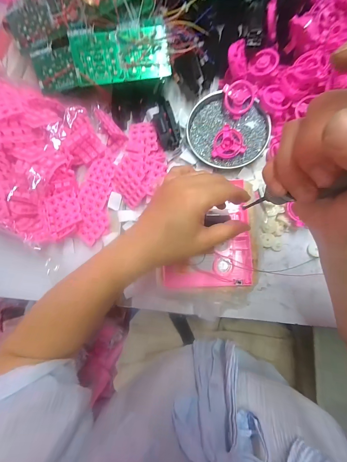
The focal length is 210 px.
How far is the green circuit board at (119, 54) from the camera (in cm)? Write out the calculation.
Endpoints: (72, 58), (168, 47)
True size ≈ 14.9 cm
Size in the image = √((168 - 72)² + (58 - 47)²) = 97 px
Distance = focal length · true size / size in the image = 210 · 14.9 / 97 = 32.3 cm
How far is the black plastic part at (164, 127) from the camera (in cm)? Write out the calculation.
Endpoints: (160, 96), (178, 147)
True size ≈ 9.4 cm
Size in the image = √((178 - 160)² + (147 - 96)²) = 54 px
Distance = focal length · true size / size in the image = 210 · 9.4 / 54 = 36.6 cm
